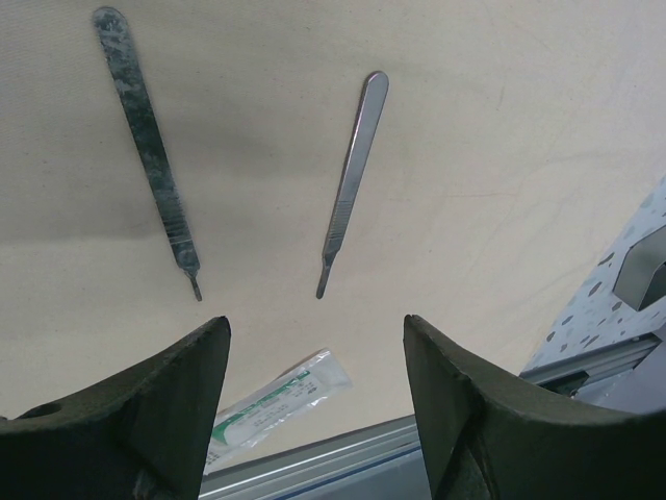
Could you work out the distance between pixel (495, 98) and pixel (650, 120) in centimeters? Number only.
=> 14.5
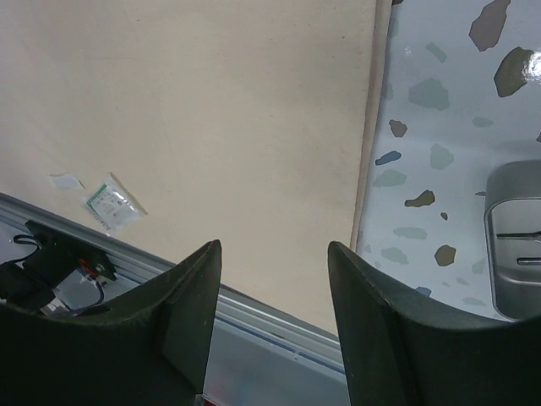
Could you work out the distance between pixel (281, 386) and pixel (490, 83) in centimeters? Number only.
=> 51.0
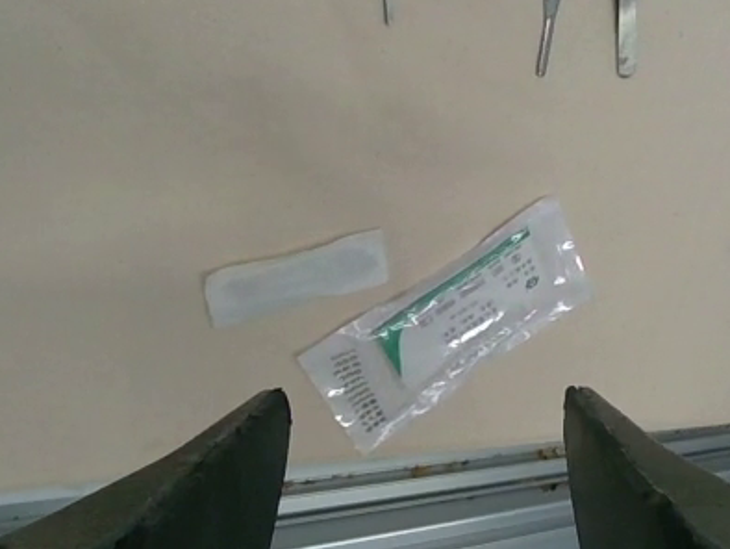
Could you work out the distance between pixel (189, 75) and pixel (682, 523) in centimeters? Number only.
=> 21.3
